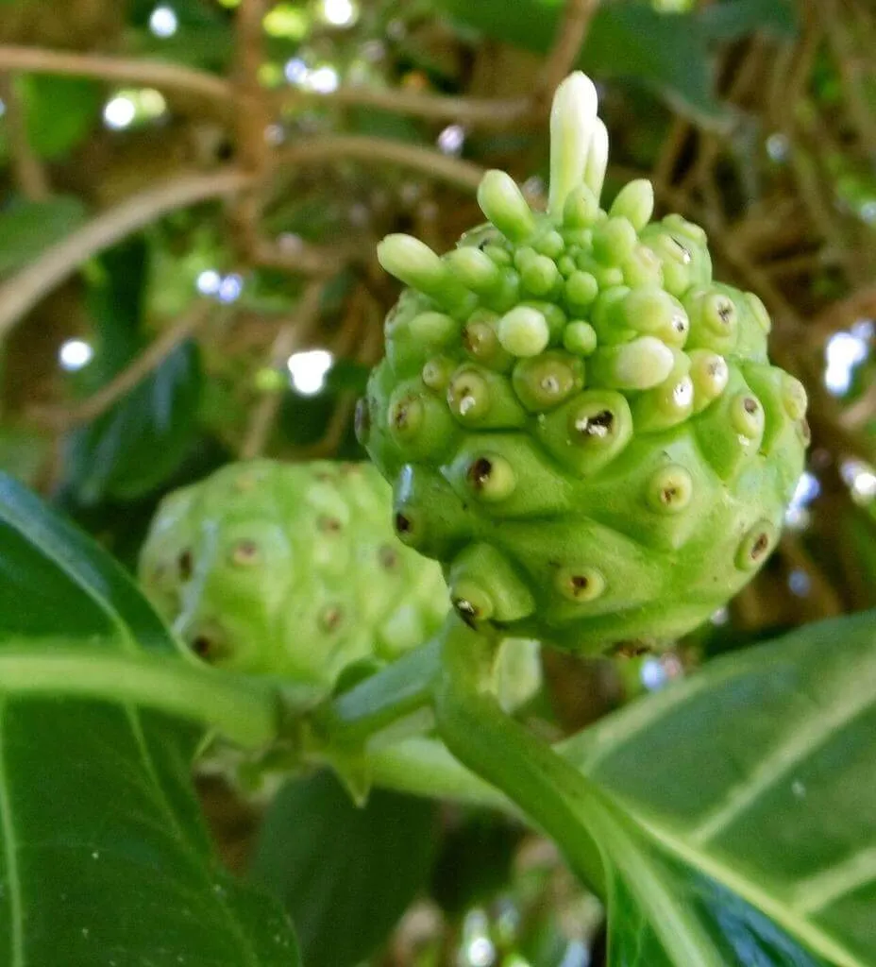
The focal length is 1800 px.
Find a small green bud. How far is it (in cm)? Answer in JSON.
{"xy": [421, 270], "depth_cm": 15.4}
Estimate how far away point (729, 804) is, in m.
0.175
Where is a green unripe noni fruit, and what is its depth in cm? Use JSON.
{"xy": [584, 410], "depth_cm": 14.8}
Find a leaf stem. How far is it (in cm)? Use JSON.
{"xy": [382, 698], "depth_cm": 17.0}
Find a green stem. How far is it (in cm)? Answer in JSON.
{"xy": [516, 755], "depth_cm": 15.9}
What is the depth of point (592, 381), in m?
0.151
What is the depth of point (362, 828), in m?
0.249
